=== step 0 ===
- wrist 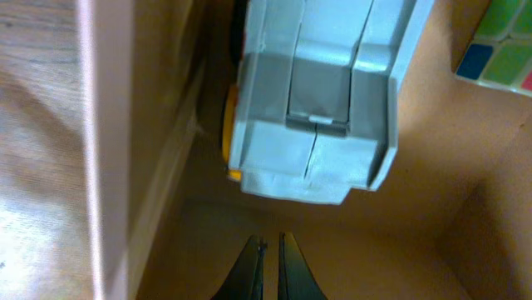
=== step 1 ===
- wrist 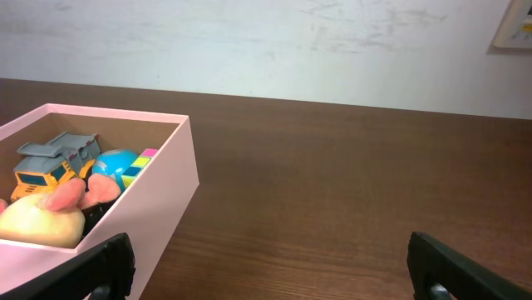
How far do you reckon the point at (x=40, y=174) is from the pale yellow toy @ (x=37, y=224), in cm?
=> 8 cm
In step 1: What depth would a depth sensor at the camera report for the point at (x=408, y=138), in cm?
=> 49 cm
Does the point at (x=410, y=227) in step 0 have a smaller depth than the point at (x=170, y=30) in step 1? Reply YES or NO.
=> YES
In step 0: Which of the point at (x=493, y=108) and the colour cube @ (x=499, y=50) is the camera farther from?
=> the point at (x=493, y=108)
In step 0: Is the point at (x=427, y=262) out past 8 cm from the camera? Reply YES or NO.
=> YES
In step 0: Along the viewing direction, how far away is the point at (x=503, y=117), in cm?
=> 15 cm
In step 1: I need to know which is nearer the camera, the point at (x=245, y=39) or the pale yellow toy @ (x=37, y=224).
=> the pale yellow toy @ (x=37, y=224)
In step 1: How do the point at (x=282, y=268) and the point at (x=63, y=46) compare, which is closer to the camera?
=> the point at (x=282, y=268)
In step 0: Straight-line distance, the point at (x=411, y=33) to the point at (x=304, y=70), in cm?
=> 3 cm
